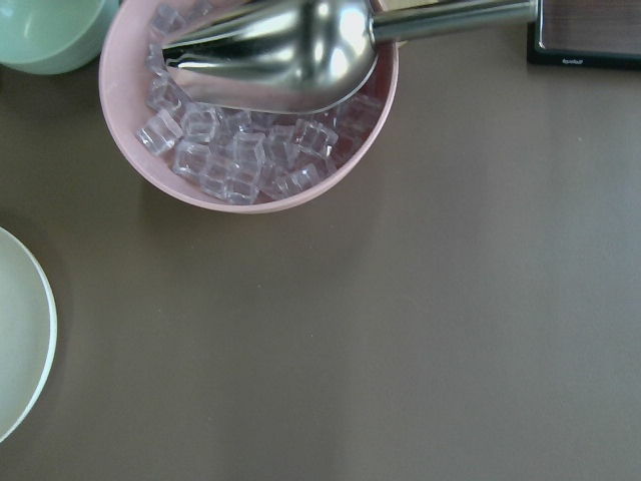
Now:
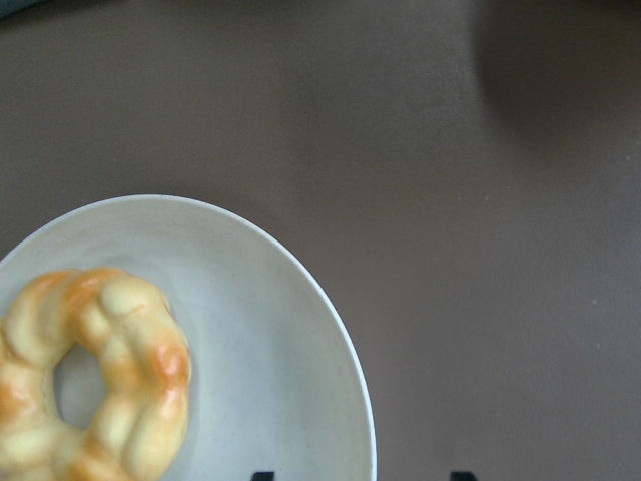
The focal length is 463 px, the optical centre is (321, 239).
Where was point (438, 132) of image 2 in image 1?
[116, 214]
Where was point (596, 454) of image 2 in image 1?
[140, 378]
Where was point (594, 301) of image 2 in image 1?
[159, 309]
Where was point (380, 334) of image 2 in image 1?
[63, 310]
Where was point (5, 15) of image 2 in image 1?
out of view
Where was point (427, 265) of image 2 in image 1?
[93, 280]
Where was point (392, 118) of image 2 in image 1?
[97, 202]
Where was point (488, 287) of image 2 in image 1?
[117, 295]
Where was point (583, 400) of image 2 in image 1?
[142, 353]
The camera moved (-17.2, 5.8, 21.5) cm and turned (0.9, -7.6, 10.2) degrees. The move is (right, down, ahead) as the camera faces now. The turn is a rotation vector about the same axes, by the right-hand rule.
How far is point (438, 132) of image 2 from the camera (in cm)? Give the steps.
In image 1: (116, 214)
Lens distortion: small
Without the rotation = (116, 214) rotated by (-0.9, 7.6, -10.2) degrees = (185, 252)
Parallax in x = 185 − 438 = -253 px
Pixels from centre = 185 − 321 = -136 px
Depth = (focal length × move right − pixels from centre × move ahead) / parallax = (463 × (-17.2) − (-136) × 21.5) / (-253) = (-7963.6 − (-2924)) / (-253) = -5039.6 / (-253) = 19.9 cm
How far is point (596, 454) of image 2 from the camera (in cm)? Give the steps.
In image 1: (140, 378)
Lens distortion: small
Without the rotation = (140, 378) rotated by (-0.9, 7.6, -10.2) degrees = (233, 404)
Parallax in x = 233 − 596 = -363 px
Pixels from centre = 233 − 321 = -88 px
Depth = (focal length × move right − pixels from centre × move ahead) / parallax = (463 × (-17.2) − (-88) × 21.5) / (-363) = (-7963.6 − (-1892)) / (-363) = -6071.6 / (-363) = 16.7 cm
